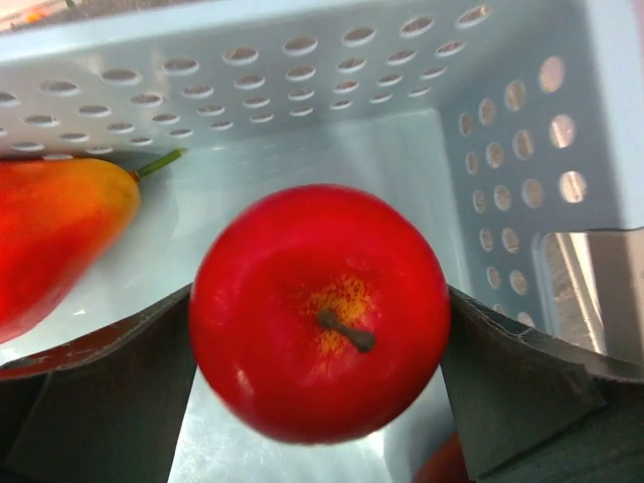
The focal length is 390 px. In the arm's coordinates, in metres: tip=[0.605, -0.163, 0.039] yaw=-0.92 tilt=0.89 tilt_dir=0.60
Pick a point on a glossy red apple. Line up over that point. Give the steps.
Glossy red apple: at (303, 261)
Where the gripper would land: (317, 287)
Offset right in the picture: about -0.006 m
Offset up in the picture: about 0.012 m
Picture right, in the arm's axes = (cos(yaw), sin(yaw)) = (cos(-0.92), sin(-0.92)) = (0.606, -0.796)
Picture up, in the arm's axes = (-sin(yaw), cos(yaw)) = (0.796, 0.606)
Move = offset right * picture right + offset up * picture up = -0.006 * (0.606, -0.796) + 0.012 * (0.796, 0.606) = (0.006, 0.012) m
Target = tip + move = (0.605, -0.163) + (0.006, 0.012) = (0.611, -0.151) m
Distance to move = sqrt(0.006^2 + 0.012^2) = 0.013 m
Already lined up (within 0.02 m)? 0.013 < 0.02, so yes
